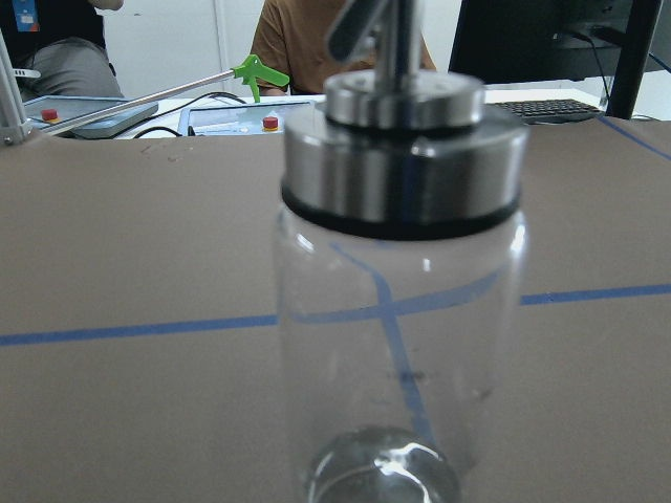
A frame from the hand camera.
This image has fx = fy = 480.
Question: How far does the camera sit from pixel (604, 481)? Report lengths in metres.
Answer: approximately 0.21 metres

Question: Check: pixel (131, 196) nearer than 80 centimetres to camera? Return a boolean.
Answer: true

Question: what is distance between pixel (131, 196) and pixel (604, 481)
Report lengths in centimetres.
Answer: approximately 44 centimetres

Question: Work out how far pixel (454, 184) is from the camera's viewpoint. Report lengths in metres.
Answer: approximately 0.24 metres

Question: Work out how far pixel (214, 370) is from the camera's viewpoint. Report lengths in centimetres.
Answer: approximately 27 centimetres

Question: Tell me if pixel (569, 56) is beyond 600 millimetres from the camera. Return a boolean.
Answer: true

